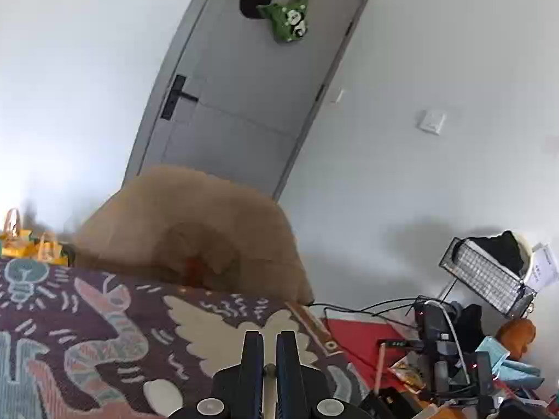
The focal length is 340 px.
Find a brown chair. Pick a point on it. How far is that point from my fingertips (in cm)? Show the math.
Where the fingertips would meet: pixel (266, 342), depth ≈ 13.1 cm
Brown chair: pixel (188, 230), depth ≈ 77.3 cm
Forward = object depth − fingertip depth = 77.3 − 13.1 = 64.2 cm
Right of the fingertips ≈ -18.2 cm
Down from the fingertips ≈ -9.1 cm
Distance = √(forward² + right² + down²) = √(64.2² + (-18.2)² + (-9.1)²) = 67.3 cm
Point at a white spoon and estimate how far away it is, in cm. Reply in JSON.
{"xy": [162, 395], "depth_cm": 36.4}
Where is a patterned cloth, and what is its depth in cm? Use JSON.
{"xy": [46, 366], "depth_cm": 33.1}
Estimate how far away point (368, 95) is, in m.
1.431
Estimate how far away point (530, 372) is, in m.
0.588
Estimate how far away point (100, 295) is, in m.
0.496
